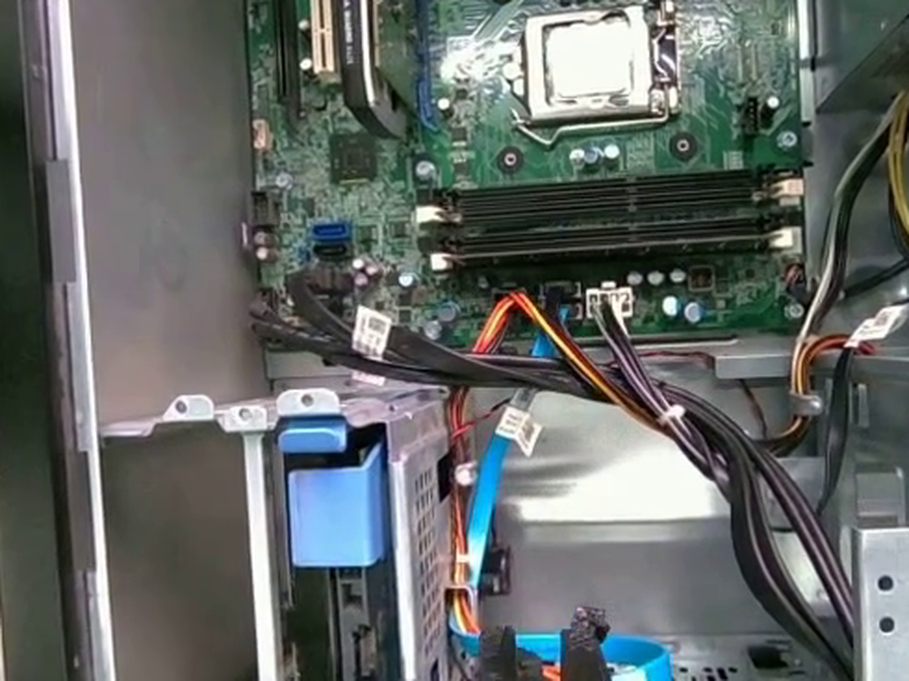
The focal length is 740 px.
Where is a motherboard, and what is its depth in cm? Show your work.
Pixel: (546, 106)
Edge pixels: (253, 130), (800, 130)
Apparent size = 800 − 253 = 547 px
True size ≈ 24.1 cm
Depth = focal length × true size / apparent size = 740 × 24.1 / 547 = 32.6 cm
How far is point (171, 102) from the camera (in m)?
0.277
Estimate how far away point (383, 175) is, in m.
0.332
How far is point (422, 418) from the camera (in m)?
0.242
